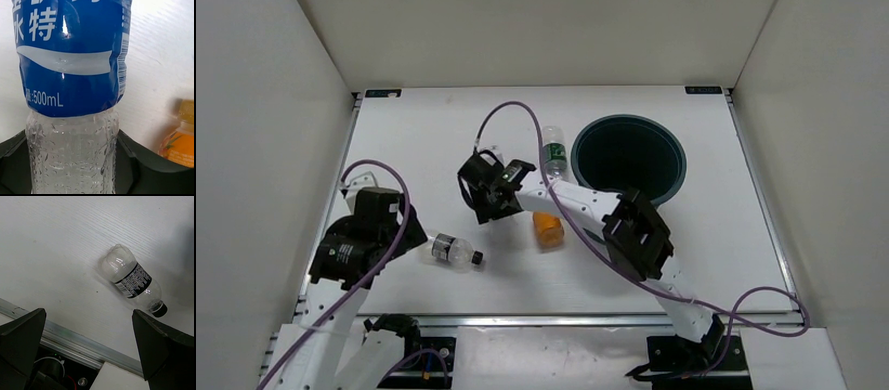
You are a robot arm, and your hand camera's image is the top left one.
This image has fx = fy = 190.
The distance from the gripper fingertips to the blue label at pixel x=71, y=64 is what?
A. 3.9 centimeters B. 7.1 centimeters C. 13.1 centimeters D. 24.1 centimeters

B

